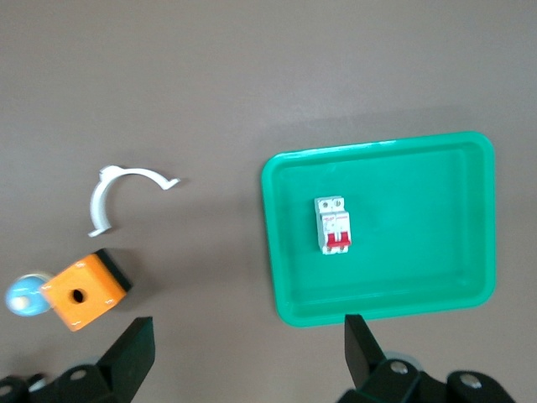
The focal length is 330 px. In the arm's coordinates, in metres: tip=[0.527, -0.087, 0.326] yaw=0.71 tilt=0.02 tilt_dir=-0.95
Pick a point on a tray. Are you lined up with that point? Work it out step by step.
Tray: pixel (285, 252)
Where the gripper would land: (261, 214)
Error right in the picture ≈ 0.036 m
Error up in the picture ≈ -0.058 m
Picture right, in the arm's axes = (cos(yaw), sin(yaw)) = (cos(0.71), sin(0.71)) = (0.758, 0.652)
Picture up, in the arm's axes = (-sin(yaw), cos(yaw)) = (-0.652, 0.758)
Move = error right × picture right + error up × picture up = 0.036 × (0.758, 0.652) + (-0.058) × (-0.652, 0.758) = (0.065, -0.020) m
Target = tip + move = (0.527, -0.087) + (0.065, -0.020) = (0.592, -0.107) m
Length of the move = √(0.065² + (-0.020)²) = 0.068 m
Lined up (within 0.02 m)? 0.068 ≥ 0.02, so no
